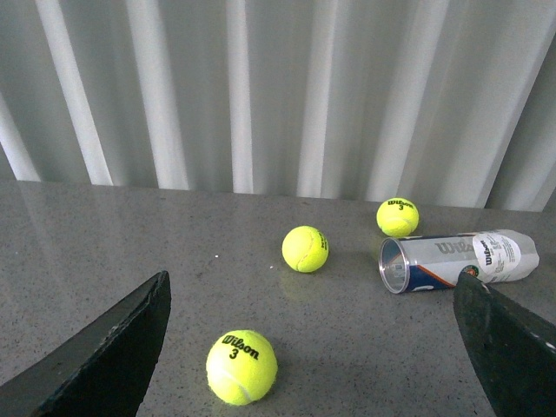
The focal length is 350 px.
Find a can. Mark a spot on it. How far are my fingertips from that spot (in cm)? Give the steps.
Where the fingertips would meet: pixel (308, 286), depth ≈ 10.2 cm
Can: pixel (456, 261), depth ≈ 44.8 cm
Ahead = object depth − fingertip depth = 44.8 − 10.2 = 34.6 cm
Right of the fingertips ≈ 22.3 cm
Down from the fingertips ≈ 4.1 cm
Distance = √(ahead² + right² + down²) = √(34.6² + 22.3² + 4.1²) = 41.4 cm
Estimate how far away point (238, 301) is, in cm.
45.3
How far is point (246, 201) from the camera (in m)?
0.68
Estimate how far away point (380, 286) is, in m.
0.49
